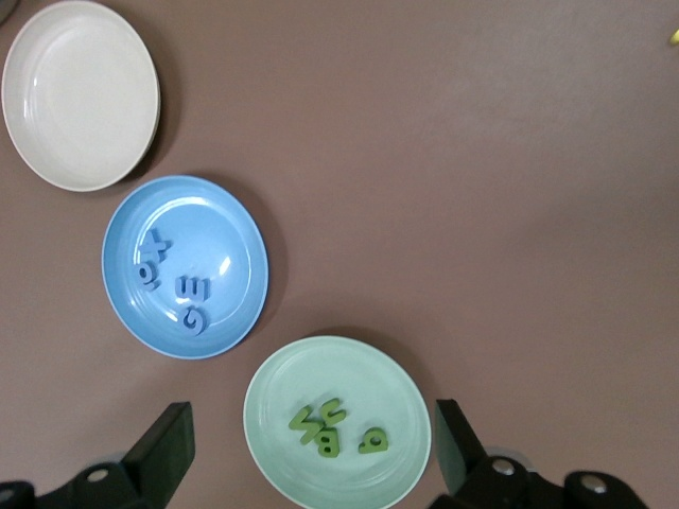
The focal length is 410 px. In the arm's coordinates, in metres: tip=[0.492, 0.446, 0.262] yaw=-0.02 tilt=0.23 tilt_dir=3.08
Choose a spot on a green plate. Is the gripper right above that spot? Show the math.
Green plate: pixel (277, 395)
Where the gripper would land: (388, 287)
Gap right in the image: about -0.121 m
Gap up in the image: about -0.122 m
Image right, in the arm's axes = (cos(yaw), sin(yaw)) = (cos(-0.02), sin(-0.02)) = (1.000, -0.020)
Image up, in the arm's axes = (-sin(yaw), cos(yaw)) = (0.020, 1.000)
Move = gap right * image right + gap up * image up = -0.121 * (1.000, -0.020) + (-0.122) * (0.020, 1.000) = (-0.123, -0.120) m
New position = tip + move = (0.492, 0.446) + (-0.123, -0.120) = (0.369, 0.326) m
Distance to move = sqrt((-0.123)^2 + (-0.120)^2) = 0.172 m
Lined up (within 0.02 m)? 0.172 >= 0.02, so no
